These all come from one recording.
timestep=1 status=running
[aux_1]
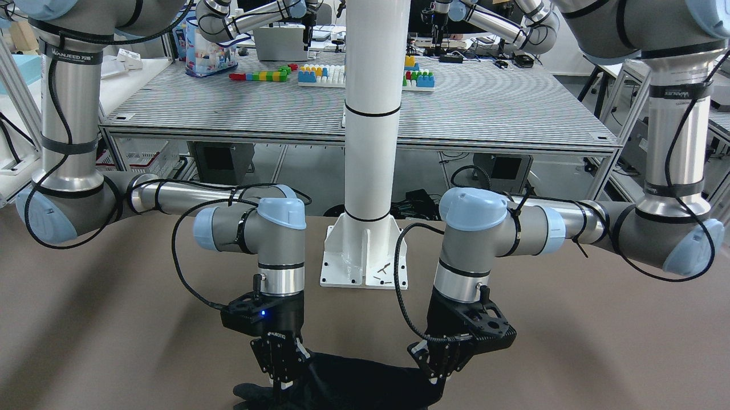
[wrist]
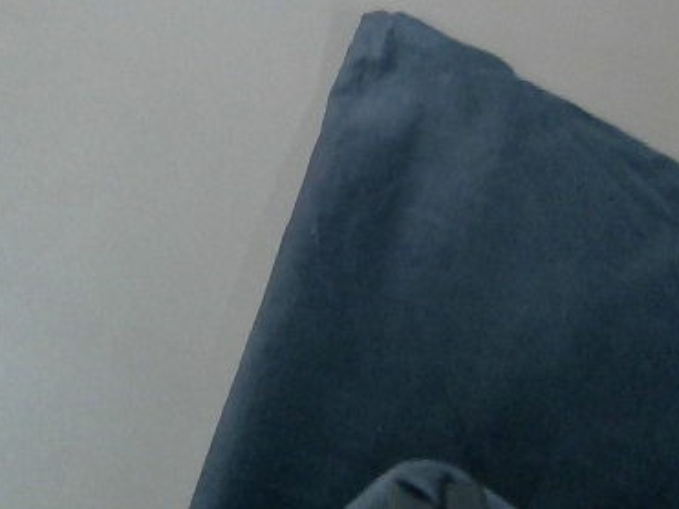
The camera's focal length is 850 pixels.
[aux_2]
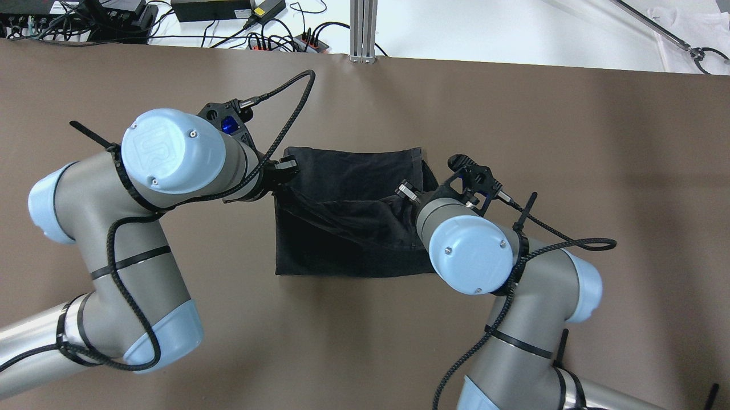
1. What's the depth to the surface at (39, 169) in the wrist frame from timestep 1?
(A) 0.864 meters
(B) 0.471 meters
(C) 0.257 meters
C
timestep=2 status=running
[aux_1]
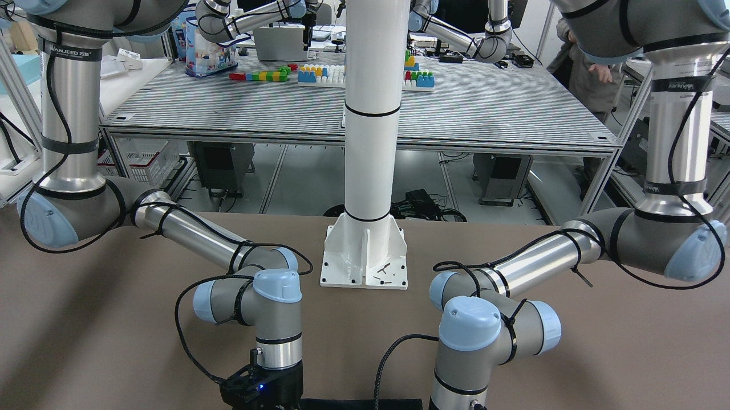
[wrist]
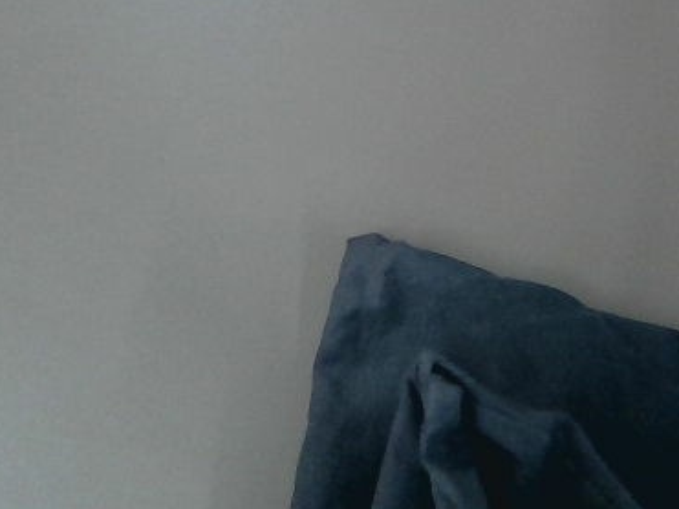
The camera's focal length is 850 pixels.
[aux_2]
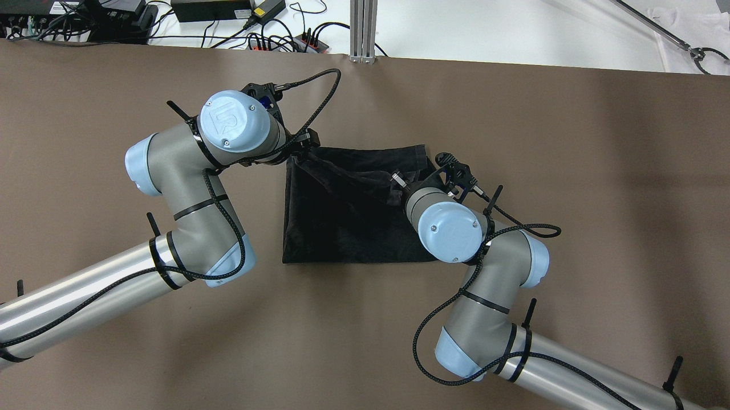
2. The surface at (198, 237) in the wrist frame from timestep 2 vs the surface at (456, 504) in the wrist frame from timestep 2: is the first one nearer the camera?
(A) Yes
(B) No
B
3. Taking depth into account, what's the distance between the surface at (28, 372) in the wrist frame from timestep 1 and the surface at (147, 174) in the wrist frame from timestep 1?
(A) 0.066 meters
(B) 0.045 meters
A
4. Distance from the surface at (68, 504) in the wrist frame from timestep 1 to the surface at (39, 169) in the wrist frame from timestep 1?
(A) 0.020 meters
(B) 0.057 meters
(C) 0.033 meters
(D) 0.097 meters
D
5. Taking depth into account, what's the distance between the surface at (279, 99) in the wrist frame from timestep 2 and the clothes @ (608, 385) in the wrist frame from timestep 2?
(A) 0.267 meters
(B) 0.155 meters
B
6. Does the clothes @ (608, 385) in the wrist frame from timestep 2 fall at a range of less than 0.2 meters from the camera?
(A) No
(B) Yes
A
